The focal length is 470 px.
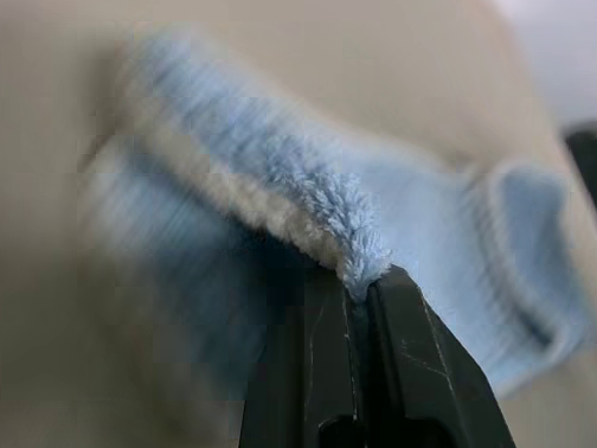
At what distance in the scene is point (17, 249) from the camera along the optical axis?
9.3 centimetres

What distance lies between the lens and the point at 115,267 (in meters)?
0.09

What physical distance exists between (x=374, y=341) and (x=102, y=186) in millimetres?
65

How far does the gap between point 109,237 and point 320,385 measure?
0.06 meters

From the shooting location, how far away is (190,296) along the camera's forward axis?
0.09 m

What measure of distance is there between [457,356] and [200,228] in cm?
5.5

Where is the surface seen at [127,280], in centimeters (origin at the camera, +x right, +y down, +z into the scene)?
(-3.4, 1.1, 9.2)

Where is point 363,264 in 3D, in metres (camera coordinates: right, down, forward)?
(0.011, 0.007, 0.079)

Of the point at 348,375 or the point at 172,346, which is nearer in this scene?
the point at 348,375

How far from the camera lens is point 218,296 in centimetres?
9.4

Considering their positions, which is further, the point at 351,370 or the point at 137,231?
the point at 137,231

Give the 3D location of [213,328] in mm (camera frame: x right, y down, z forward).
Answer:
(-17, 21, 92)

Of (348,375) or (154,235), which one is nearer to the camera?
(348,375)

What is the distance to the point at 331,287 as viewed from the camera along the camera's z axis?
77 mm

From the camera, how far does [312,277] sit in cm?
7.9

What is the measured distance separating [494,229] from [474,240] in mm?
18

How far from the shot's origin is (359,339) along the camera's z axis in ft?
0.24

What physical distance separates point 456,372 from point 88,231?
75 millimetres

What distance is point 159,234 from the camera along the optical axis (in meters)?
0.10

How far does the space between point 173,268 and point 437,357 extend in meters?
0.05

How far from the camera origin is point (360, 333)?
0.08m
